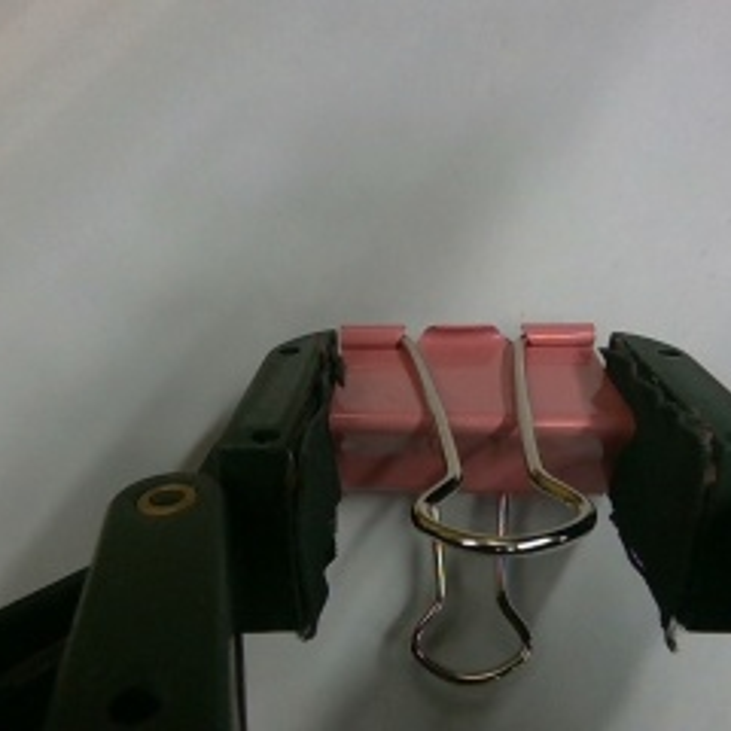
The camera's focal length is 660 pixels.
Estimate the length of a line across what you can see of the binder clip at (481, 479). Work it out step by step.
Physical size ≈ 5.6 cm
Edge pixels: (480, 328), (484, 682)
Size in the image = √((484 - 480)² + (682 - 328)²) = 354 px
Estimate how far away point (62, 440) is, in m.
0.116
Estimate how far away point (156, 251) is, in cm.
12.8
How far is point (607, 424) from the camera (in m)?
0.082
